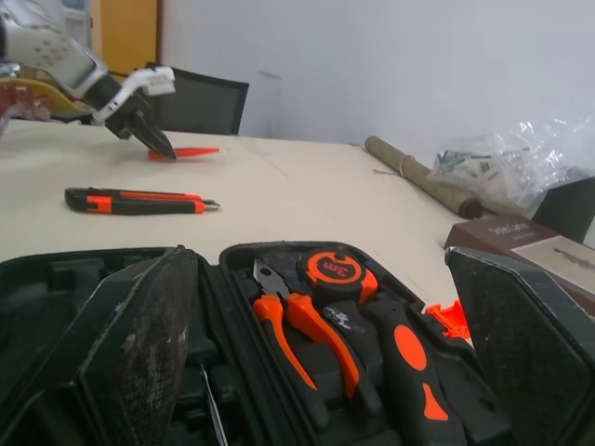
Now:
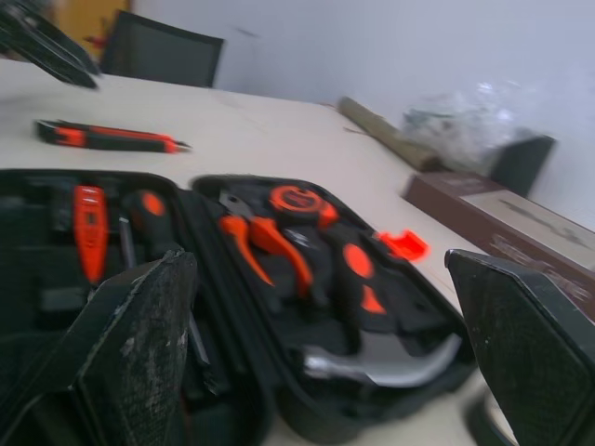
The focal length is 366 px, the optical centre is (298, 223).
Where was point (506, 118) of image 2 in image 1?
[553, 158]
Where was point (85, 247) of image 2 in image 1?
hidden
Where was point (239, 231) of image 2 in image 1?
[274, 315]
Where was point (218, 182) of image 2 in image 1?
[249, 252]
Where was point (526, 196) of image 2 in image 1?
[583, 242]
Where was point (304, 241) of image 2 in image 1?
[346, 321]
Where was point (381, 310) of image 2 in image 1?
[444, 416]
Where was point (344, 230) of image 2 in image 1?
[389, 305]
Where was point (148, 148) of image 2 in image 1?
[176, 210]
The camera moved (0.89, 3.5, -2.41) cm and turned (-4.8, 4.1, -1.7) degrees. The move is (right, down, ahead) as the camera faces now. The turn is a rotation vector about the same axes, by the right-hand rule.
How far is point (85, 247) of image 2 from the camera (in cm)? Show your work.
Same point in image 1: hidden, so can't triangulate
Depth ≈ 21.8 cm
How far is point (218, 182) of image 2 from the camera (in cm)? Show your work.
Same point in image 1: (249, 252)
Lens distortion: small
Without the rotation = (249, 252) rotated by (4.8, -4.1, 1.7) degrees = (222, 220)
Disparity in y = 220 − 182 = 38 px
Pixels from centre = 220 − 223 = -3 px
Depth = (focal length × move down − pixels from centre × move ahead) / disparity = (366 × 3.5 − (-3) × (-2.41)) / 38 = (1281 − 7.23) / 38 = 1273.77 / 38 = 33.5 cm
